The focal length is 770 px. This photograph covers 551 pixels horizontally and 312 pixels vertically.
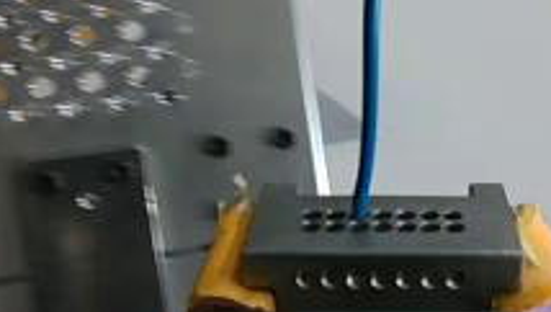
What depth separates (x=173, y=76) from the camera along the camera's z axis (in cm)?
35.0

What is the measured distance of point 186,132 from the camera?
35.3 centimetres

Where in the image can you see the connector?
(382, 253)

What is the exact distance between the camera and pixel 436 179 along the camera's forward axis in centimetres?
39.5

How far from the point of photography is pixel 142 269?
0.354 meters

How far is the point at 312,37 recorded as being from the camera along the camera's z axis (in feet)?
1.261

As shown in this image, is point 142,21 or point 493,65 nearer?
point 142,21

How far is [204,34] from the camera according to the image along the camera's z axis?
0.349 metres

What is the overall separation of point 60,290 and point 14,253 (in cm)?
2.5

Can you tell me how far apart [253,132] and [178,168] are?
37 millimetres

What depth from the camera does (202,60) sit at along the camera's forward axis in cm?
35.0

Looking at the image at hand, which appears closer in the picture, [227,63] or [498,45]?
[227,63]

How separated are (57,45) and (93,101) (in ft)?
0.092

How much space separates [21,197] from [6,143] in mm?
24

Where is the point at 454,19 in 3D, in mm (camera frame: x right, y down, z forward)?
(91, -70, 387)

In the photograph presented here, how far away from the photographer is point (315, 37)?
1.262 feet

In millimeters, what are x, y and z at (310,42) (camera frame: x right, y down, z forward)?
(17, -56, 385)
